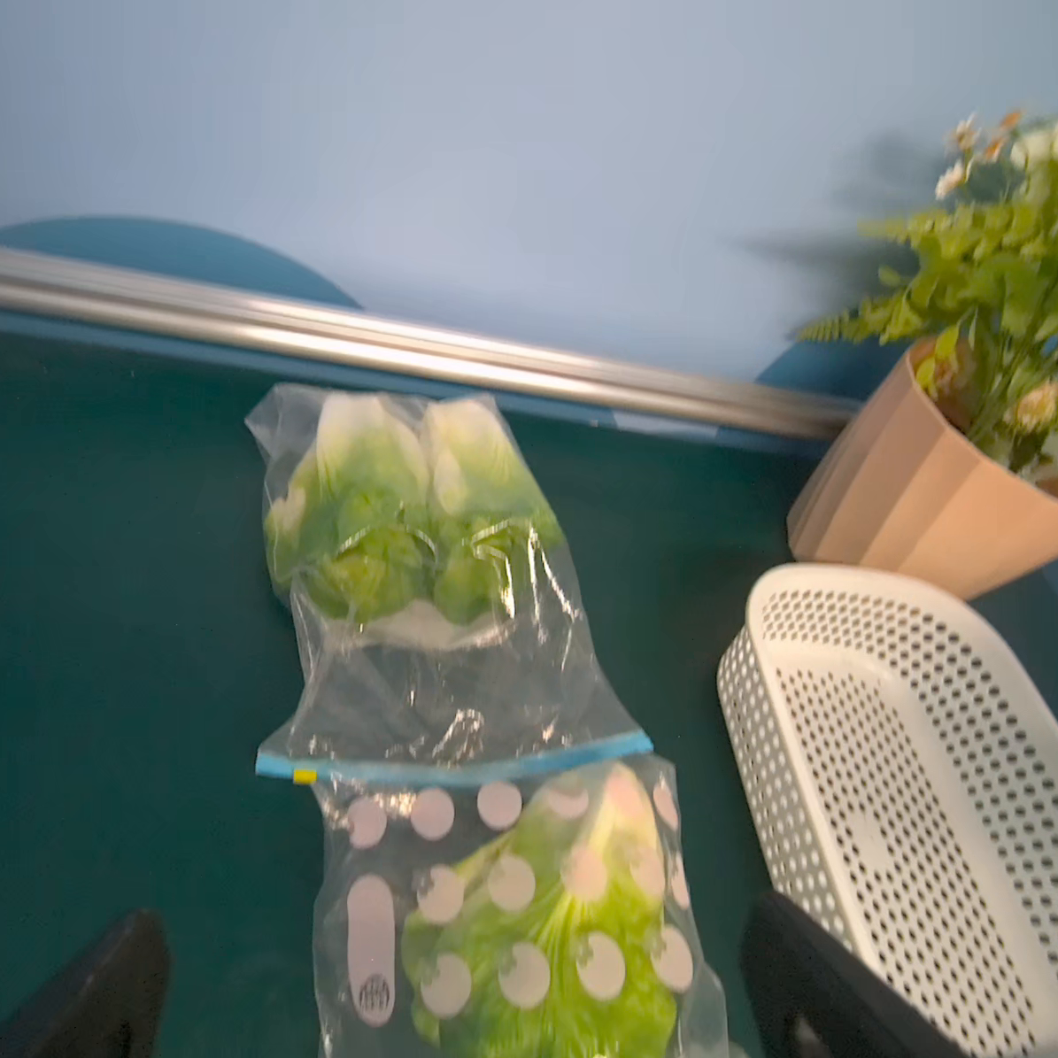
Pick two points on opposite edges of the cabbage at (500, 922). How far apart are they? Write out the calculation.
True span ≈ 13.7 cm
Opposite edges: (403, 930), (662, 910)
Span in pixels = √((662 − 403)² + (930 − 910)²) = 260 px
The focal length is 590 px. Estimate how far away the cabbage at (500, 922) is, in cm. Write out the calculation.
Depth = focal length × true span / span in pixels = 590 × 13.7 / 260 = 31.1 cm
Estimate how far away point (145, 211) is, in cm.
45.5
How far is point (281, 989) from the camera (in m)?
0.322
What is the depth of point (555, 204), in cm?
46.5
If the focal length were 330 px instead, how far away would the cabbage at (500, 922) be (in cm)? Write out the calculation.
Depth = focal length × true span / span in pixels = 330 × 13.7 / 260 = 17.4 cm
